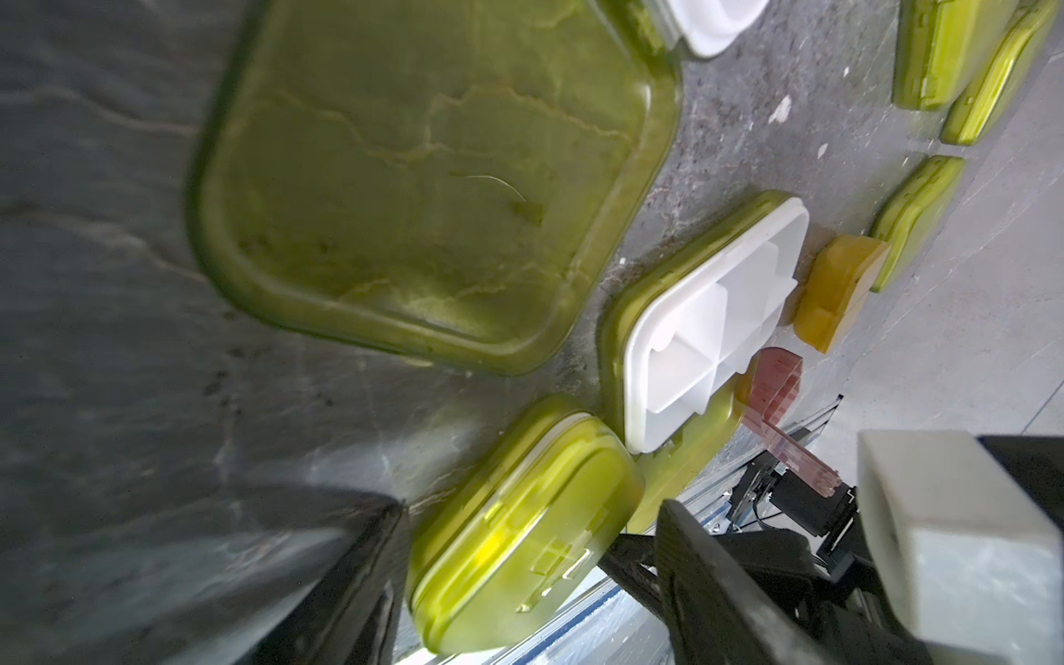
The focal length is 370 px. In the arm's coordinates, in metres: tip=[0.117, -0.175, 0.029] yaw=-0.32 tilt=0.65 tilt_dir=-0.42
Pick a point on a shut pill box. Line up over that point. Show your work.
Shut pill box: at (506, 553)
Spot straight below the gripper: (528, 525)
Offset right in the image ≈ -0.007 m
Offset up in the image ≈ -0.005 m
Image right, in the arm's axes = (cos(yaw), sin(yaw)) = (cos(-0.32), sin(-0.32)) = (0.949, -0.315)
Image up, in the arm's axes = (-sin(yaw), cos(yaw)) = (0.315, 0.949)
Move = offset right × image right + offset up × image up = -0.007 × (0.949, -0.315) + (-0.005) × (0.315, 0.949) = (-0.008, -0.003) m
Target = tip + move = (0.117, -0.175) + (-0.008, -0.003) = (0.109, -0.178) m
Distance to move = √((-0.008)² + (-0.003)²) = 0.009 m
Lined up before the move (within 0.02 m)? 0.009 < 0.02, so yes
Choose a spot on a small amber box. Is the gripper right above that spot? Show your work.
Small amber box: at (840, 288)
Spot straight below the gripper: (528, 525)
Offset right in the image ≈ 0.216 m
Offset up in the image ≈ -0.001 m
Image right, in the arm's axes = (cos(yaw), sin(yaw)) = (cos(-0.32), sin(-0.32)) = (0.949, -0.315)
Image up, in the arm's axes = (-sin(yaw), cos(yaw)) = (0.315, 0.949)
Move = offset right × image right + offset up × image up = 0.216 × (0.949, -0.315) + (-0.001) × (0.315, 0.949) = (0.205, -0.069) m
Target = tip + move = (0.117, -0.175) + (0.205, -0.069) = (0.322, -0.244) m
Distance to move = √(0.205² + (-0.069)²) = 0.216 m
Lined up (within 0.02 m)? 0.216 ≥ 0.02, so no
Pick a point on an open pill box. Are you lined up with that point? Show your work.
Open pill box: at (719, 322)
Spot straight below the gripper: (528, 525)
Offset right in the image ≈ 0.077 m
Offset up in the image ≈ 0.030 m
Image right, in the arm's axes = (cos(yaw), sin(yaw)) = (cos(-0.32), sin(-0.32)) = (0.949, -0.315)
Image up, in the arm's axes = (-sin(yaw), cos(yaw)) = (0.315, 0.949)
Move = offset right × image right + offset up × image up = 0.077 × (0.949, -0.315) + 0.030 × (0.315, 0.949) = (0.083, 0.004) m
Target = tip + move = (0.117, -0.175) + (0.083, 0.004) = (0.200, -0.171) m
Distance to move = √(0.083² + 0.004²) = 0.083 m
Lined up (within 0.02 m)? 0.083 ≥ 0.02, so no
